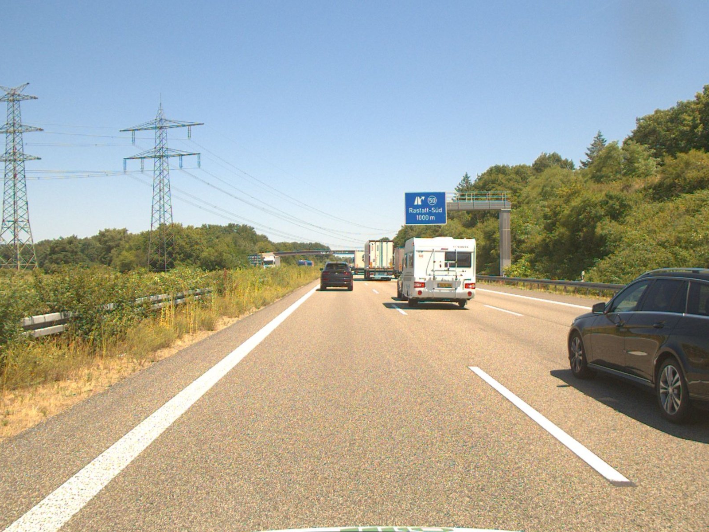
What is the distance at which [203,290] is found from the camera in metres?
21.9

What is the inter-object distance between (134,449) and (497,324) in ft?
46.3

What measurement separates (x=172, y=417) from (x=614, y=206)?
154ft

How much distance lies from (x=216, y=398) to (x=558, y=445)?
3898 millimetres

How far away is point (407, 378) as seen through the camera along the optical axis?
385 inches

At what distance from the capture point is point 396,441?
6214 millimetres

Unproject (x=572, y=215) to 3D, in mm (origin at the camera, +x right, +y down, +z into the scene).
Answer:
(16774, -3709, 54945)

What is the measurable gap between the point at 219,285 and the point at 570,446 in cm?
1901

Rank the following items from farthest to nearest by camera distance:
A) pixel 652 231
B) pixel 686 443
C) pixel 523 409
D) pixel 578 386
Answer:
pixel 652 231 > pixel 578 386 > pixel 523 409 > pixel 686 443

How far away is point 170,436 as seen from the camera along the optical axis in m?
6.35

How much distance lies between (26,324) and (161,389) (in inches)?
97.0

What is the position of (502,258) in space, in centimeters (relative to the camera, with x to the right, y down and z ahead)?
(1428, -72, 6909)

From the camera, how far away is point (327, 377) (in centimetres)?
984

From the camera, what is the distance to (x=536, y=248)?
216 feet

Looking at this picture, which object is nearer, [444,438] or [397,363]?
[444,438]

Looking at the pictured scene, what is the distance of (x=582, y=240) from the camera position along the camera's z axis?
53.3 meters

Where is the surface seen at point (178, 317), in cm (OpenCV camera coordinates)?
(-428, 118, 1741)

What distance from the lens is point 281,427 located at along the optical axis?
668 centimetres

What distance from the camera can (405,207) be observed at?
68074mm

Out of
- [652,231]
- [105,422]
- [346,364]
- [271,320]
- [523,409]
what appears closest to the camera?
[105,422]

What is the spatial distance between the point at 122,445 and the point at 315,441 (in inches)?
63.6

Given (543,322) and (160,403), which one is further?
(543,322)

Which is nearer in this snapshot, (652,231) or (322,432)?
(322,432)
